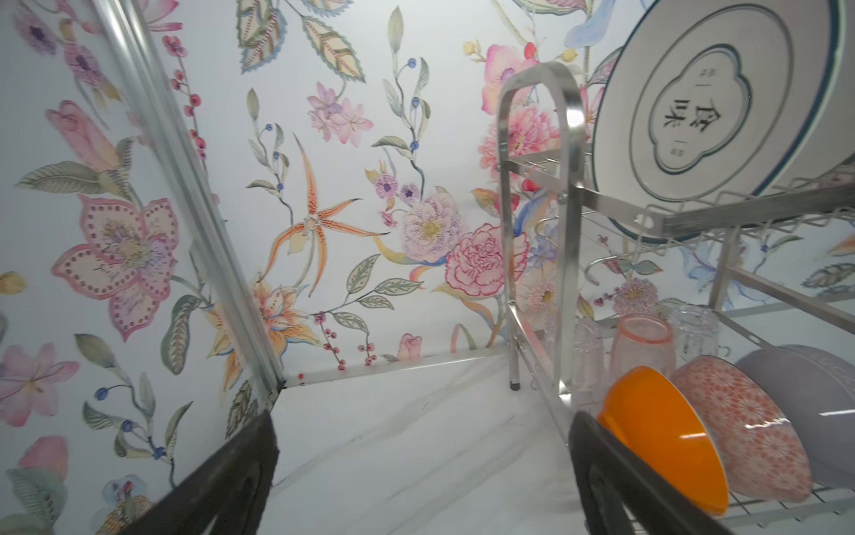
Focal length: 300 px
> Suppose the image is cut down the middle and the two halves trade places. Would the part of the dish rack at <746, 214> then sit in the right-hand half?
no
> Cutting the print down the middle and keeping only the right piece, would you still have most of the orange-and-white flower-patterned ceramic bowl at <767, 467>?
yes
